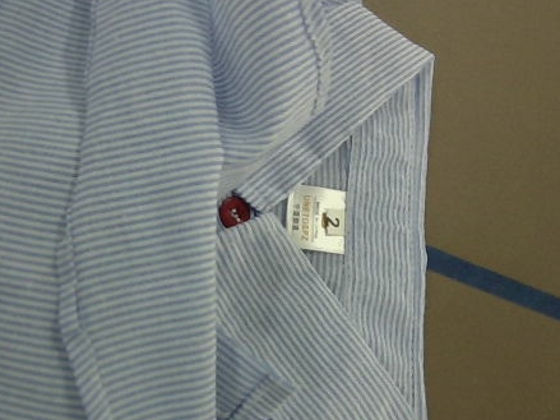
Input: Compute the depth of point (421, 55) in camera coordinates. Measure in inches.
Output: 10.2 in.
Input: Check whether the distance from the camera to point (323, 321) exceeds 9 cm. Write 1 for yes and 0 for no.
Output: 1
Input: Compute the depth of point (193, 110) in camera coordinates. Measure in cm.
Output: 18.7 cm.
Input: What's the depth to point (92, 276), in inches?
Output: 7.1 in.
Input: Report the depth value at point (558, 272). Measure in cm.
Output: 27.1 cm.
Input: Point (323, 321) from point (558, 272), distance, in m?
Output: 0.120 m.
